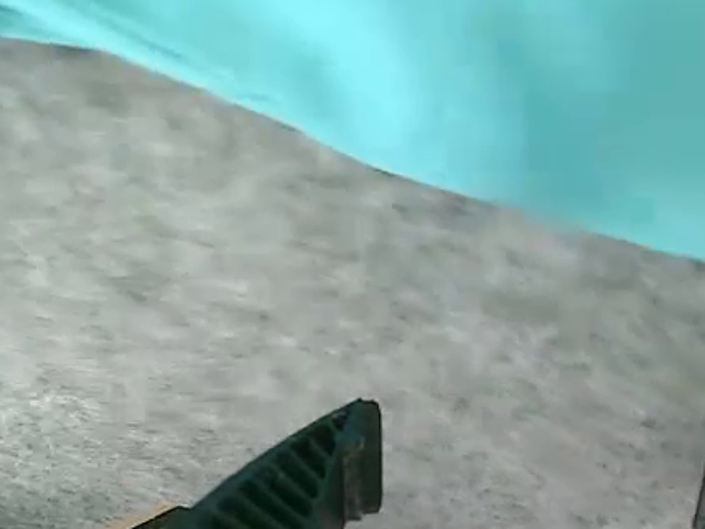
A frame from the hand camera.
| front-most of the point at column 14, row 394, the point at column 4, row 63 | The point at column 4, row 63 |
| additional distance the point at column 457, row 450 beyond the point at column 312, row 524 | 10.3 cm |
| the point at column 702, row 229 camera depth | 14.4 cm |
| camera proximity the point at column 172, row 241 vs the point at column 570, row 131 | The point at column 570, row 131 |
